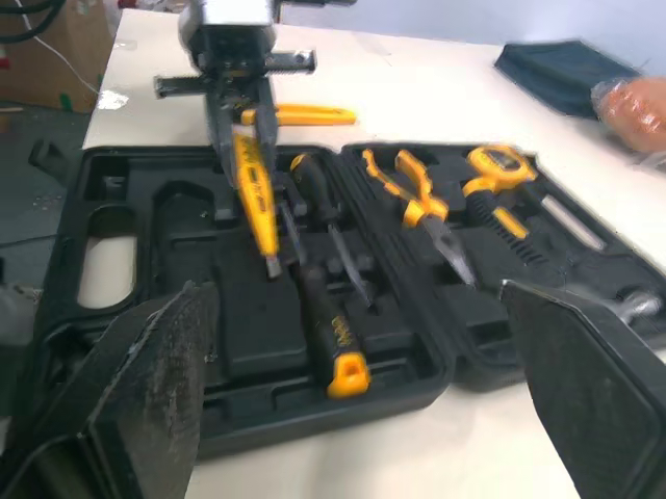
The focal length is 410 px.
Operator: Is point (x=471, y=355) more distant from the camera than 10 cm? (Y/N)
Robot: Y.
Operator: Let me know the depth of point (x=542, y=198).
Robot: 34.3 cm.
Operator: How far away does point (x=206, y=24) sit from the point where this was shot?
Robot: 21.9 cm.
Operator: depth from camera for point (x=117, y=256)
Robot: 24.7 cm.
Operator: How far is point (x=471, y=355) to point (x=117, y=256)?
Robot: 21.1 cm.
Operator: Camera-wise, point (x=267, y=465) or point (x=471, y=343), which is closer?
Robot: Point (x=267, y=465).
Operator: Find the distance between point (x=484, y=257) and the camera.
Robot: 26.8 cm.
